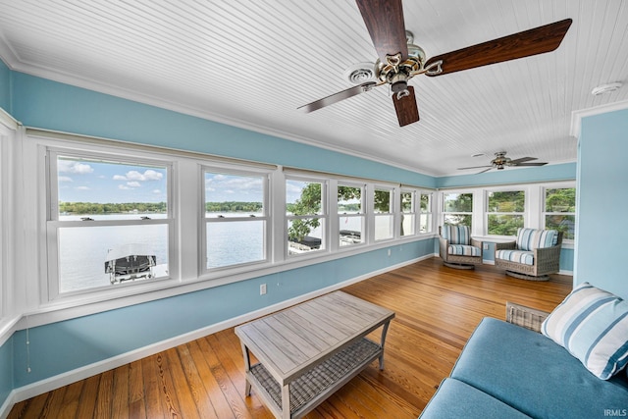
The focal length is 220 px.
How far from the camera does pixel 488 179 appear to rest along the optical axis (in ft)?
18.2

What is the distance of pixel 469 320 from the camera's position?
8.96ft

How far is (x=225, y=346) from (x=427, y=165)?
5236mm

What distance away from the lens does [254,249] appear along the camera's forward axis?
9.33 ft

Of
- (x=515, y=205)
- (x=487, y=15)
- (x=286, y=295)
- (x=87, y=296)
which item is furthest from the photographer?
(x=515, y=205)

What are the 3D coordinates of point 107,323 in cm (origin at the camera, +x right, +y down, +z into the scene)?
(-176, 97, 188)

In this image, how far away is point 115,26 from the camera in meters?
1.25

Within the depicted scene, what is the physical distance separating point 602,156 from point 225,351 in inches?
166

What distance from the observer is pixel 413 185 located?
17.9ft

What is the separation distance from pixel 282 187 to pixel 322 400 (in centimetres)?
222

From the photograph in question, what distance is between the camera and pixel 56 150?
5.61ft

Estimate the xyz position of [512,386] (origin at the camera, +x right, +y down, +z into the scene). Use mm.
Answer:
(991, 881, 1103)

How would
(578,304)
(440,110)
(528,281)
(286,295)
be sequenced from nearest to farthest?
(578,304) < (440,110) < (286,295) < (528,281)

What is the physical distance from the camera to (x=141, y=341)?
2.03 meters

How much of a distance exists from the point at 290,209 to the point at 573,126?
3.63 metres

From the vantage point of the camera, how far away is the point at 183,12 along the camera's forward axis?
114cm

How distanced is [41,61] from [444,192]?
7.43m

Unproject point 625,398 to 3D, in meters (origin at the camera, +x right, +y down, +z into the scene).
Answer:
(1.42, 0.86, 1.01)

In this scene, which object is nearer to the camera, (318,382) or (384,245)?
(318,382)

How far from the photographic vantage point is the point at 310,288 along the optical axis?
10.9 ft

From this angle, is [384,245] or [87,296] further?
[384,245]

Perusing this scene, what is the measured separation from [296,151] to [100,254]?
236 centimetres

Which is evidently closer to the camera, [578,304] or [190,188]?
[578,304]
